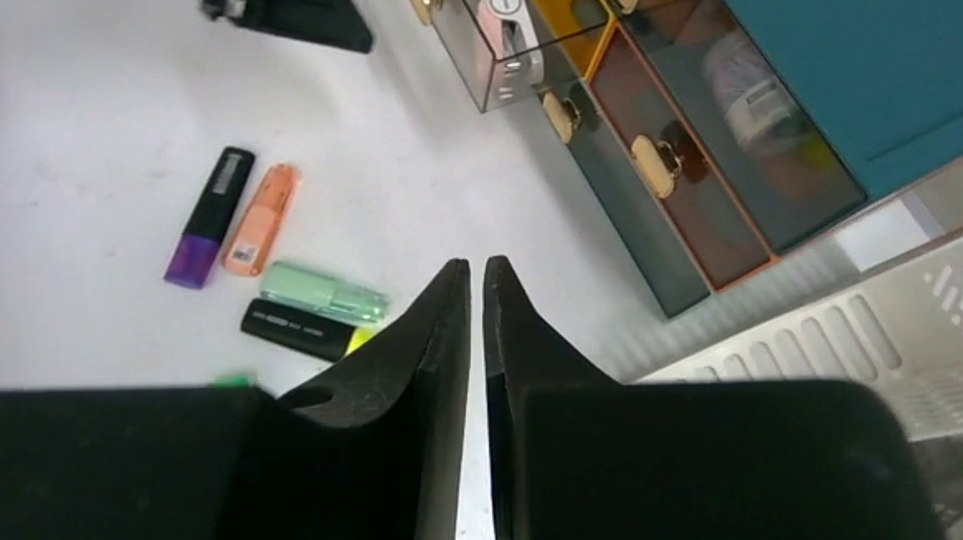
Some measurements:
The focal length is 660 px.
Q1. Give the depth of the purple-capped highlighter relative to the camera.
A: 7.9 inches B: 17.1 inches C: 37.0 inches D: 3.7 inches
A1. B

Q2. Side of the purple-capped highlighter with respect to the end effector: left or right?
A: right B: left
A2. B

